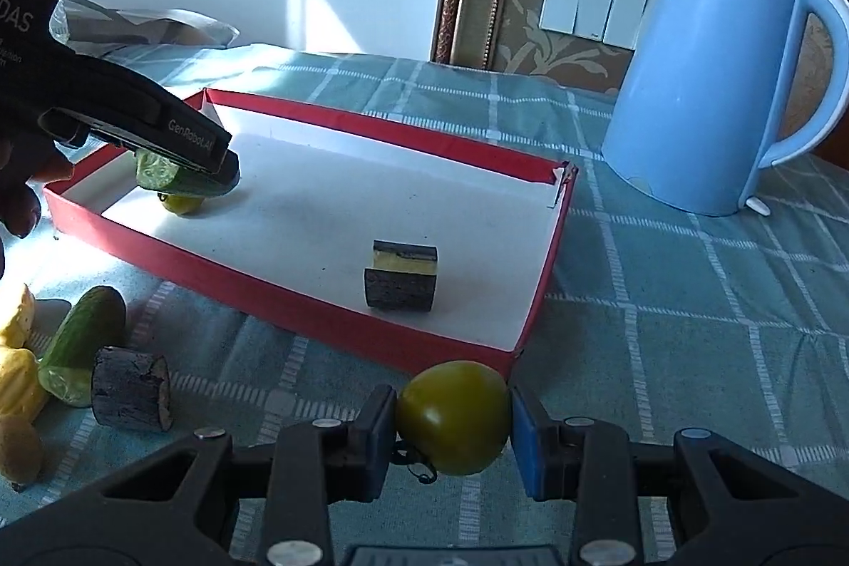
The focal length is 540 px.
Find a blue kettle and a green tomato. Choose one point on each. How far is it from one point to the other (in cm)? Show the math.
Blue kettle: at (700, 105), depth ≈ 39.2 cm
Green tomato: at (455, 411), depth ≈ 12.9 cm
Gap in the image plane ≈ 26.6 cm
Depth gap = 39.2 − 12.9 = 26.3 cm
Distance = √(gap in the image plane² + depth gap²) = √(26.6² + 26.3²) = 37.4 cm
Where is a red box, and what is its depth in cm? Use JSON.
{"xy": [332, 182], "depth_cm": 37.3}
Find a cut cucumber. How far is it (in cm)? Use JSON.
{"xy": [94, 324], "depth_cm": 21.1}
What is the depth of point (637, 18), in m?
0.618
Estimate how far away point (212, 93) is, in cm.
41.2
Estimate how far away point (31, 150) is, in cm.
15.1
